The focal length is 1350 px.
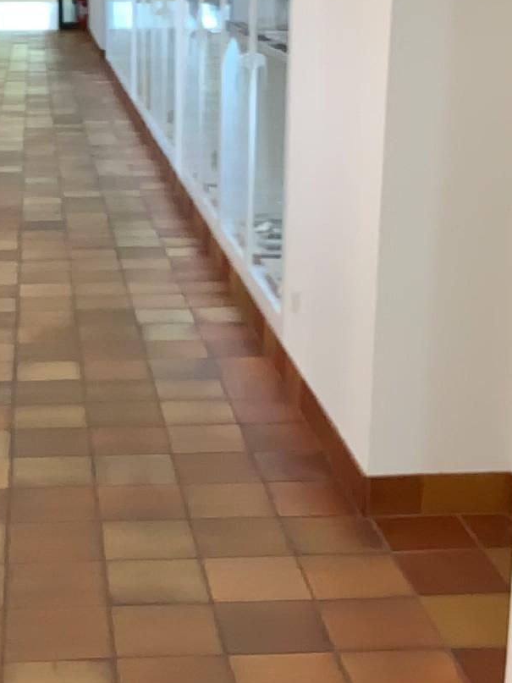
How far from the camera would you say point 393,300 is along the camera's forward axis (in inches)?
146

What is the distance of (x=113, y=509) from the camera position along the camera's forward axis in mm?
3868

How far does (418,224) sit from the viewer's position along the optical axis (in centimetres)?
366

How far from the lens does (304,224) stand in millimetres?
4483

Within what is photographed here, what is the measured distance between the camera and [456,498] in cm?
396

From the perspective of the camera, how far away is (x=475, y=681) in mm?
3026

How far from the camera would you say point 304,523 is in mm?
3823
